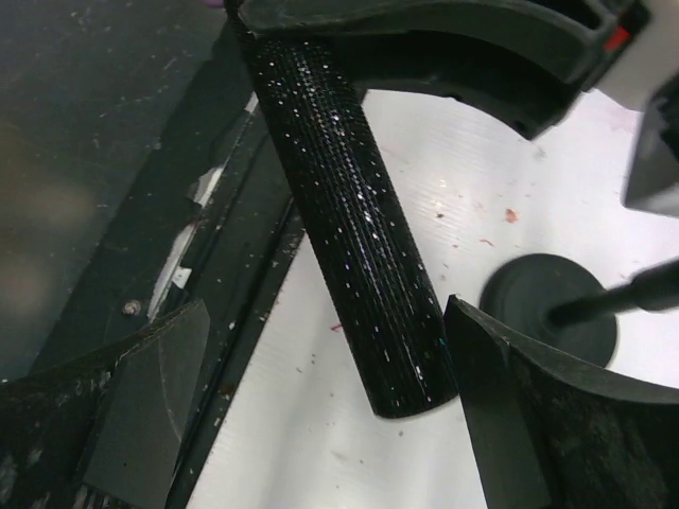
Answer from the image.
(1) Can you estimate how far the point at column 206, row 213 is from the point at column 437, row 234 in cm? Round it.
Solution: 19
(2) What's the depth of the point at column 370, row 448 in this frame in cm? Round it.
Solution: 30
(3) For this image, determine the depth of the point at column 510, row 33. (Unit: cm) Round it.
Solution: 13
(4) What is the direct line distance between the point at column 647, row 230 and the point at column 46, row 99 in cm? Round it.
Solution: 54
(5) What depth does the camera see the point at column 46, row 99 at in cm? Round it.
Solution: 35
